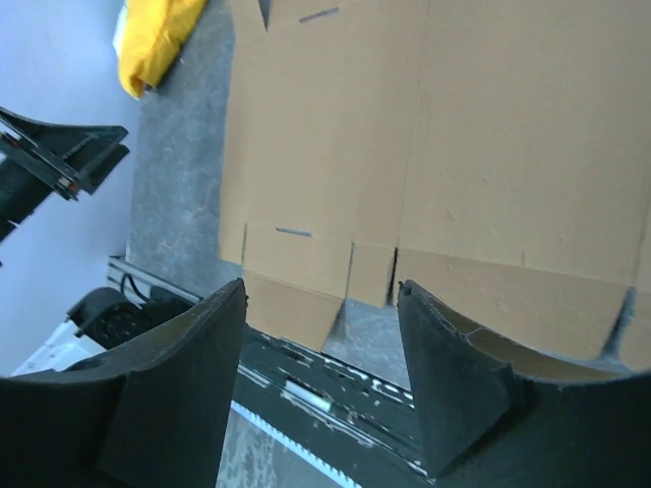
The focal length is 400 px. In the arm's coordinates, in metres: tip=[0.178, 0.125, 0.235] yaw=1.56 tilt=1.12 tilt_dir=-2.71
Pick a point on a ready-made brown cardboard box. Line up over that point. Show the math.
Ready-made brown cardboard box: at (469, 136)
Where the gripper would land: (506, 277)
Gap right in the picture ≈ -0.026 m
Gap up in the picture ≈ 0.120 m
Picture right, in the arm's axes = (cos(yaw), sin(yaw)) = (cos(1.56), sin(1.56)) = (0.011, 1.000)
Picture up, in the arm's axes = (-sin(yaw), cos(yaw)) = (-1.000, 0.011)
Move = gap right × picture right + gap up × picture up = -0.026 × (0.011, 1.000) + 0.120 × (-1.000, 0.011) = (-0.120, -0.025) m
New position = tip + move = (0.178, 0.125) + (-0.120, -0.025) = (0.058, 0.100) m
Distance to move = √((-0.120)² + (-0.025)²) = 0.123 m
Lined up already (within 0.02 m)? 0.123 ≥ 0.02, so no
